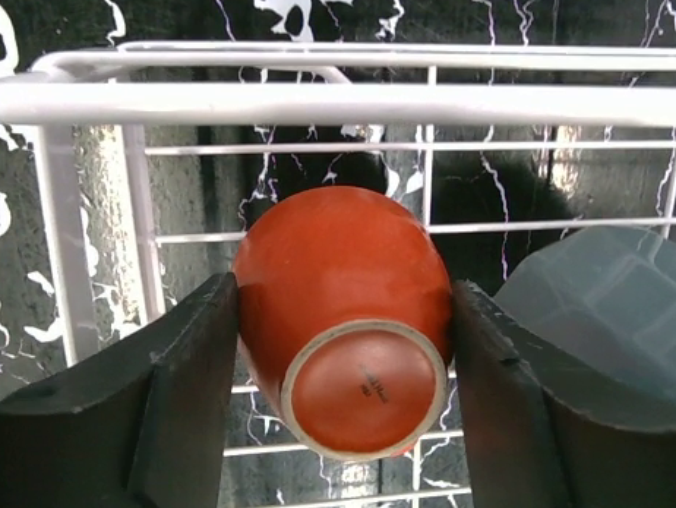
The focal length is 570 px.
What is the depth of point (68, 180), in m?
0.102
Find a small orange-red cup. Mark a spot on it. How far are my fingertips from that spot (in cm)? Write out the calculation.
Where the fingertips would meet: at (350, 291), depth ≈ 14.9 cm
Small orange-red cup: at (341, 274), depth ≈ 13.3 cm
Ahead = object depth − fingertip depth = 13.3 − 14.9 = -1.6 cm
Right of the fingertips ≈ -0.2 cm
Down from the fingertips ≈ -0.6 cm
Total distance = √(ahead² + right² + down²) = √((-1.6)² + (-0.2)² + (-0.6)²) = 1.7 cm
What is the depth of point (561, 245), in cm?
18.1
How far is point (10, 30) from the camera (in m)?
0.185
